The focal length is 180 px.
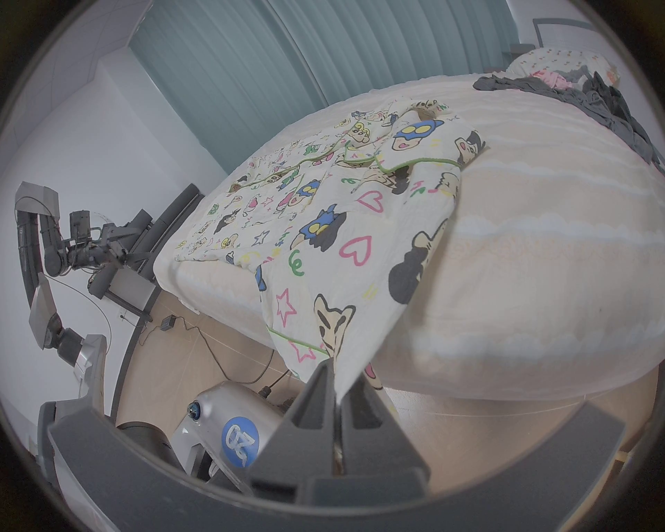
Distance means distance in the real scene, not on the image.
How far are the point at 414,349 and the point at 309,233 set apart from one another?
0.381 feet

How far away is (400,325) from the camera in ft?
0.321

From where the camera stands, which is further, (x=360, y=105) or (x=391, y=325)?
(x=360, y=105)

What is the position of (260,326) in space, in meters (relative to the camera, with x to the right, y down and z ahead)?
(-0.080, 0.067, 0.186)

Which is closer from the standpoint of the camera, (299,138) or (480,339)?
(480,339)

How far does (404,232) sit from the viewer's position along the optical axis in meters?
0.093

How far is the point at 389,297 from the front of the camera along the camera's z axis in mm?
76

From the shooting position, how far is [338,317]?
9.3 centimetres

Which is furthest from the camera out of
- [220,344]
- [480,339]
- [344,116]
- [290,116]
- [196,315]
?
[290,116]

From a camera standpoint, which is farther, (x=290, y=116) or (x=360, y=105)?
(x=290, y=116)

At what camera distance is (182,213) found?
167.8cm

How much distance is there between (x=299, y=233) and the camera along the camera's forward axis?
6.24 inches

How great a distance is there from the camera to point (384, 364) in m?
0.112

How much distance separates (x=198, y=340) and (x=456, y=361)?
3.871ft

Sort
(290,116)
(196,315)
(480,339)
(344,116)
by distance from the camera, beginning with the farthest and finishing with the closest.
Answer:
(290,116), (196,315), (344,116), (480,339)

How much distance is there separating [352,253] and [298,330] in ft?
0.223

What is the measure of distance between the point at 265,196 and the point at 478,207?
0.909 feet

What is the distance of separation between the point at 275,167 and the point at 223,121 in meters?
2.040

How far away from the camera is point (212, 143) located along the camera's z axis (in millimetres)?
1662

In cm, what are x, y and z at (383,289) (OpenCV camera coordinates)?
(2.3, 1.0, 8.0)

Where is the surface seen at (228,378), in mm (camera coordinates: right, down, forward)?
(-435, 469, 614)

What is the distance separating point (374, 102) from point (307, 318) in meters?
0.738

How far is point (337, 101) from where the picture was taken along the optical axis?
1170 mm
